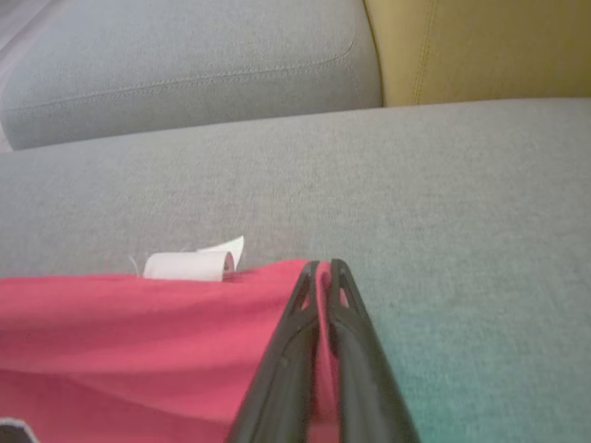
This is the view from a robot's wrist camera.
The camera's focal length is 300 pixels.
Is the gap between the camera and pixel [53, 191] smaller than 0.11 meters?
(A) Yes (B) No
B

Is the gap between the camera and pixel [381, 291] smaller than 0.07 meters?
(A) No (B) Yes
A

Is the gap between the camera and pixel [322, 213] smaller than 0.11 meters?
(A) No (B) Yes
A

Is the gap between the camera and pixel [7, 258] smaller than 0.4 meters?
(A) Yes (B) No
A

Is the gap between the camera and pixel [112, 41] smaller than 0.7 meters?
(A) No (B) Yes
B

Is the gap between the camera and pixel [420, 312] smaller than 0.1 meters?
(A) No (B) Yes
A

